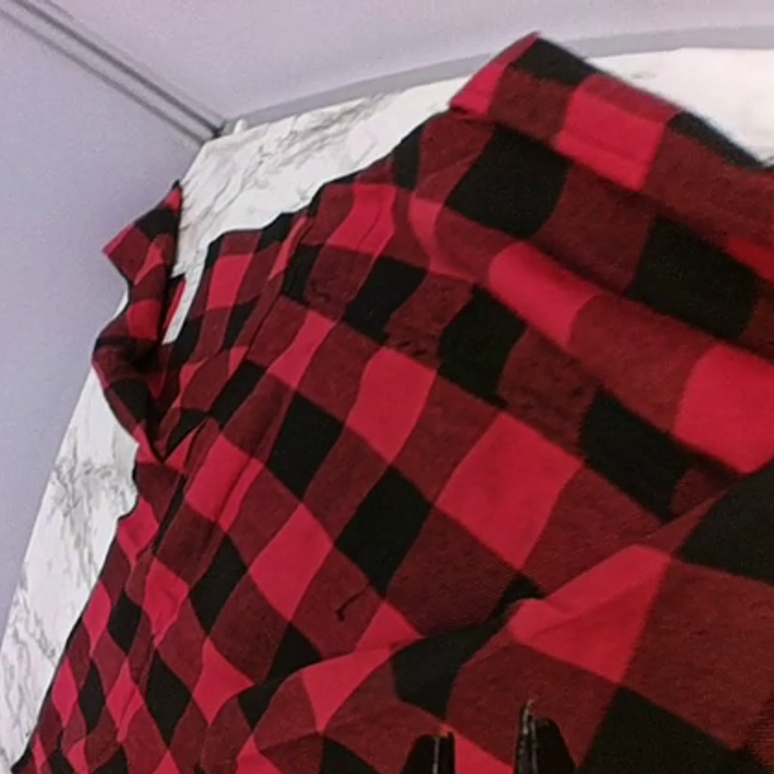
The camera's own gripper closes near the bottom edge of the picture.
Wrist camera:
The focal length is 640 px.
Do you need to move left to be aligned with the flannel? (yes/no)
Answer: no
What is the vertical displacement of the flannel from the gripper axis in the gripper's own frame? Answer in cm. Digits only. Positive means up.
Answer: 0.4
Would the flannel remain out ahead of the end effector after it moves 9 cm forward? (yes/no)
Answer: yes
